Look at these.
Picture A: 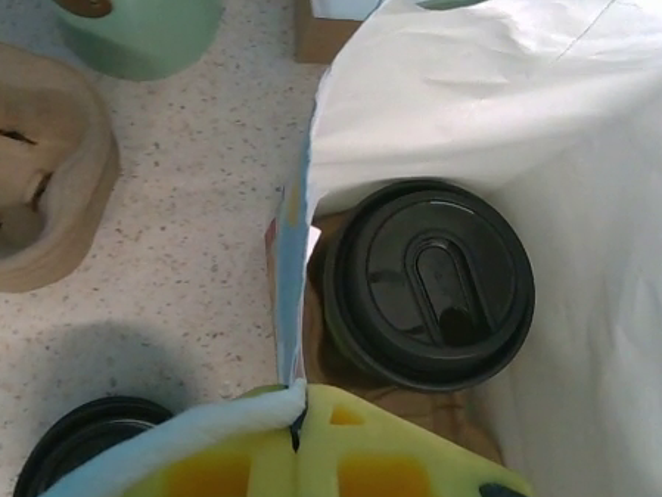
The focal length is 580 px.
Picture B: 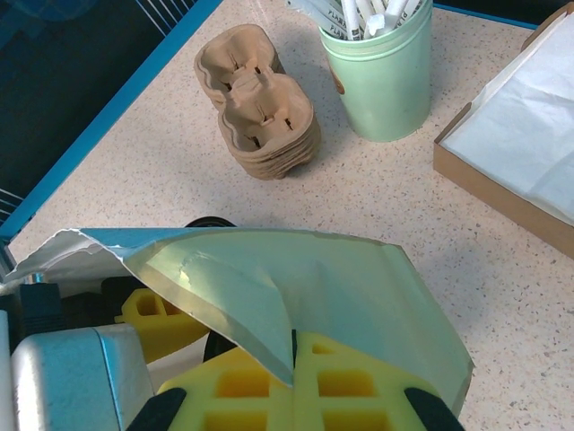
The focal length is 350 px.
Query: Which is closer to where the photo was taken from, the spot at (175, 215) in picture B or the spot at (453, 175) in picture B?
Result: The spot at (453, 175) in picture B is in front.
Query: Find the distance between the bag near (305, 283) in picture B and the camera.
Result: Depth: 11.1cm.
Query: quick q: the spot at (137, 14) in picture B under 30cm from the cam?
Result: No
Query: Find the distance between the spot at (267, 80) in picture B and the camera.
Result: 42.8cm, roughly.
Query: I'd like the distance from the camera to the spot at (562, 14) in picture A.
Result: Somewhere near 14.0cm.
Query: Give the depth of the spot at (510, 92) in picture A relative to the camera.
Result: It's roughly 17.5cm from the lens.
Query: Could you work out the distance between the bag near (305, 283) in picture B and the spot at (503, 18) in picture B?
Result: Roughly 52.5cm in a straight line.
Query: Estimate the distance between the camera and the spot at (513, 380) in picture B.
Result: It's 30.6cm away.
